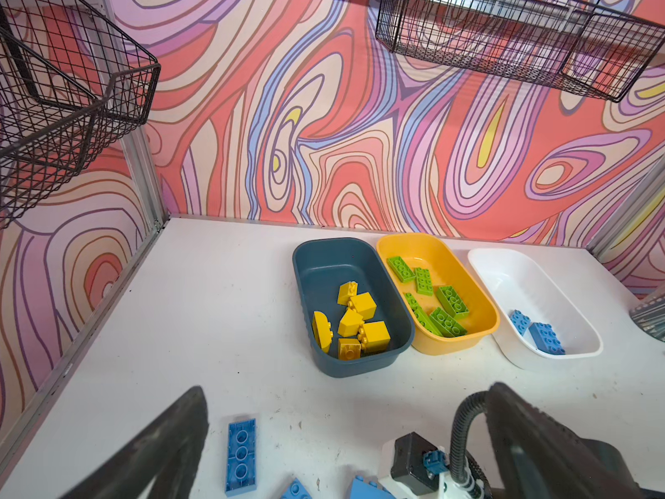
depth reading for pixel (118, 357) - 41.1 cm
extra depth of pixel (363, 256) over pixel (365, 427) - 18.6 cm
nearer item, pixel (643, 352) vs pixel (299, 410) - pixel (299, 410)
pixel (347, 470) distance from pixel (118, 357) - 34.8 cm
